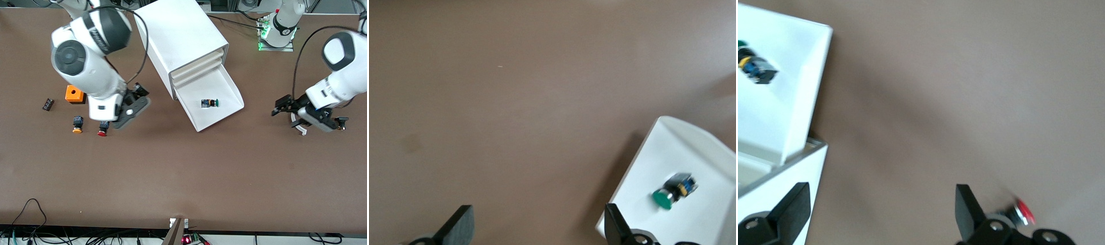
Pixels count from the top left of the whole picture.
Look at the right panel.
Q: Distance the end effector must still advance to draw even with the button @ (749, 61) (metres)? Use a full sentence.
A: Looking down the gripper's axis, the fingertips are behind the button @ (749, 61) by 0.25 m.
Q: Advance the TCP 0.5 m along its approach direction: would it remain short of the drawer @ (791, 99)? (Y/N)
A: N
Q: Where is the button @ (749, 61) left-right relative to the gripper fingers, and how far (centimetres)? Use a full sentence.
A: Lining my fingers up with the button @ (749, 61) takes a sideways move of 23 cm left.
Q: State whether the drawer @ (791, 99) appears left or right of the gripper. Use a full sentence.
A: From the hand's current position, the drawer @ (791, 99) is to the left.
